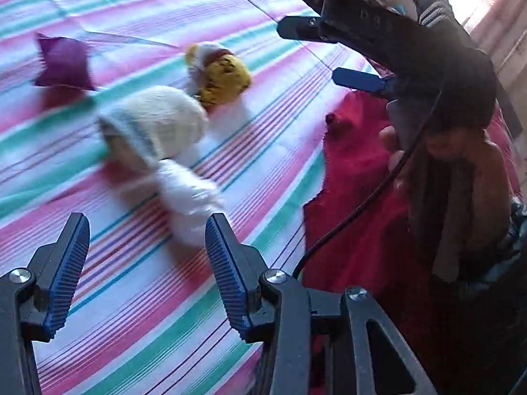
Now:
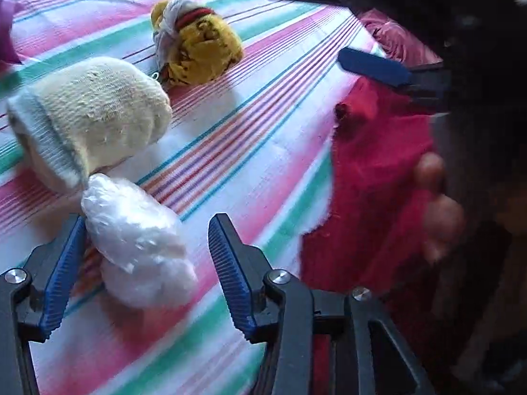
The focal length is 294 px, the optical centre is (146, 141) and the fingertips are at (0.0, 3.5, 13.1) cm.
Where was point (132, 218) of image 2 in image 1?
[190, 183]
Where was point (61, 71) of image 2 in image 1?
[135, 95]
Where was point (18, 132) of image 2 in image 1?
[107, 135]
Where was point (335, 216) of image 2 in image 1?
[329, 194]
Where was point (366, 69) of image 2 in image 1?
[354, 83]
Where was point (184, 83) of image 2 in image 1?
[212, 104]
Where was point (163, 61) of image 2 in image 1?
[197, 88]
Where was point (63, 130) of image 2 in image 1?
[144, 130]
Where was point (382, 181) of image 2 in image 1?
[367, 170]
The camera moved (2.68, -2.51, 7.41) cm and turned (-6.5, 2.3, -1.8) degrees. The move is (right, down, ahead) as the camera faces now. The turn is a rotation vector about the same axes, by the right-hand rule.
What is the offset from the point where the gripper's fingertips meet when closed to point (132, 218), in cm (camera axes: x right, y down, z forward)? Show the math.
Same point in image 1: (190, 183)
Lens distortion: small
With the camera's turn undone = (190, 183) rotated by (6.5, -2.3, 1.8) degrees = (177, 150)
Disparity in y = 150 - 218 = -68 px
Pixels from centre = 150 - 141 = 9 px
Depth = (focal length · move down - pixels from centre · move ahead) / disparity = (294 · (-2.51) - 9 · 7.41) / (-68) = (-737.94 - 66.69) / (-68) = -804.63 / (-68) = 11.8 cm
Right of the camera = (x - centre x) · depth / focal length = (132 - 146) · 11.8 / 294 = -0.6 cm
Down from the camera = (y - centre y) · depth / focal length = (218 - 141) · 11.8 / 294 = 3.1 cm
From the fingertips = (right, down, depth) - fingertips = (-0.6, 3.1, 11.8) - (0.0, 3.5, 13.1) = (-0.6, -0.4, -1.3) cm
Is that point where the fingertips would close? yes
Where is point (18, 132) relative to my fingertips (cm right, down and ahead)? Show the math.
Same point in image 1: (107, 135)
Lens distortion: too large to triangulate
Depth by eye ≈ 13.3 cm
Right of the camera ≈ -6.2 cm
Down from the camera ≈ -0.4 cm
From the fingertips = (right, down, depth) - fingertips = (-6.2, -0.4, 13.3) - (0.0, 3.5, 13.1) = (-6.2, -3.9, 0.2) cm
Is that point where the fingertips would close? no
